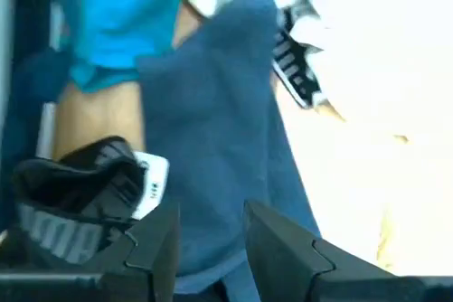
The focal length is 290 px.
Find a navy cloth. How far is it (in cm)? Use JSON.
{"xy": [213, 125], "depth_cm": 20.7}
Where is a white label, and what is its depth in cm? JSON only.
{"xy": [155, 163], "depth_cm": 22.2}
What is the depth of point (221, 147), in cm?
20.6
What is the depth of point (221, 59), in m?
0.203
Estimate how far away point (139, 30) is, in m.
0.215
